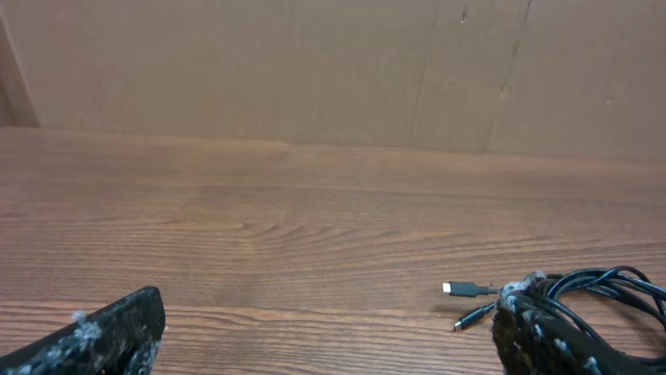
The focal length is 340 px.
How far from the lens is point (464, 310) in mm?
309

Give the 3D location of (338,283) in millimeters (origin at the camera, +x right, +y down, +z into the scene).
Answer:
(4, 92, 328)

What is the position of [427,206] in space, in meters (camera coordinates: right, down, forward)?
(0.126, 0.024, 0.460)

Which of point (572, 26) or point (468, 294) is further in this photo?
point (572, 26)

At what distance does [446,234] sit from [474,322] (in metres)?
0.126

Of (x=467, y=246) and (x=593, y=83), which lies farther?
(x=593, y=83)

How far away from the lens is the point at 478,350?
0.274 m

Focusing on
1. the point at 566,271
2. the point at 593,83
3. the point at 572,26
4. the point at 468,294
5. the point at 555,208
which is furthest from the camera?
the point at 593,83

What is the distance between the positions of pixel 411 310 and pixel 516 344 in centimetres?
23.2

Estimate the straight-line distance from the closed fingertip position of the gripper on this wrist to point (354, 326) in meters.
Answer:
0.210

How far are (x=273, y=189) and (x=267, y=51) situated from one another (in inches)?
9.09

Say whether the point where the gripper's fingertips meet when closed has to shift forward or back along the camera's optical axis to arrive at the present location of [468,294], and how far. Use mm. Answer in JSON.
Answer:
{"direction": "forward", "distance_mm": 201}

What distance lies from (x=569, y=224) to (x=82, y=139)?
0.766 metres

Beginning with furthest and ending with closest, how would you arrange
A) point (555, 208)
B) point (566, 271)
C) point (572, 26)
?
point (572, 26) > point (555, 208) > point (566, 271)

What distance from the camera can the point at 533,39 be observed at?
540mm

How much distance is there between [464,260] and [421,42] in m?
0.356

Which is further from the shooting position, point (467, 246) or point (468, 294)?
point (467, 246)

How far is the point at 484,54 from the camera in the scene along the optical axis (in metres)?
0.550

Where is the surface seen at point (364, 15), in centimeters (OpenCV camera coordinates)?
(4.7, -26.7, 51.7)

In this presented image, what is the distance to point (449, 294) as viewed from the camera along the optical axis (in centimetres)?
29.5

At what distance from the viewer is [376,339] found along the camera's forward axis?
278 mm

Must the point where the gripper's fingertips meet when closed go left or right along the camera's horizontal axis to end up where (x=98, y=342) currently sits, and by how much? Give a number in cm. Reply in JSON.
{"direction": "left", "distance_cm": 4.8}

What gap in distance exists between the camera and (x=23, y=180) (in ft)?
1.477

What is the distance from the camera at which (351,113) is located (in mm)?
592

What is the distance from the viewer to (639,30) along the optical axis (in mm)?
538

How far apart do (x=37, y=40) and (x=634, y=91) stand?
99.2 cm

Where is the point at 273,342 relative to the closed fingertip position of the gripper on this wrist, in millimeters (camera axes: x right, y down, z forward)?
(-48, 89, 174)
